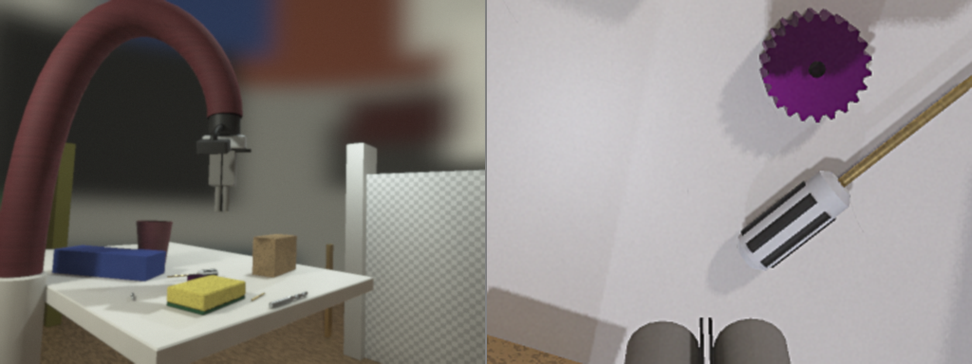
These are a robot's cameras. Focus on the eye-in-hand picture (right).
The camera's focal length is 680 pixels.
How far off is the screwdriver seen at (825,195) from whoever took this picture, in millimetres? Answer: It's 250 mm away.
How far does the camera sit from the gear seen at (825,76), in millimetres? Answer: 234 mm from the camera.
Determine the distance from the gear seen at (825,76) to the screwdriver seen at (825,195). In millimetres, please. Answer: Roughly 44 mm in a straight line.
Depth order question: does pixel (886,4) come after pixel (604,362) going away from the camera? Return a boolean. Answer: False
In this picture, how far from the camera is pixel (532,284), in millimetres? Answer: Estimated at 279 mm.
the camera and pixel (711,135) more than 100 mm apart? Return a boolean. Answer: True
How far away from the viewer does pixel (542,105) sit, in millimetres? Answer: 252 mm from the camera.
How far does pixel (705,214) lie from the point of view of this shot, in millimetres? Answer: It's about 270 mm away.
